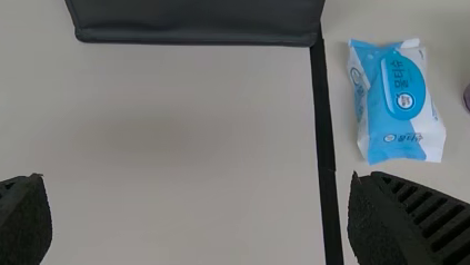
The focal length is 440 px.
> If a curtain were drawn across the photo starting from the left edge, would the black strip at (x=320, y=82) be hidden before the centre is?
No
> If this photo were flipped left-to-right, would the blue-and-white wipes pack appear to the left or right of the black strip?
Left
> If the blue-and-white wipes pack were pushed a little toward the right edge of the frame, would it get farther from the centre?
Yes
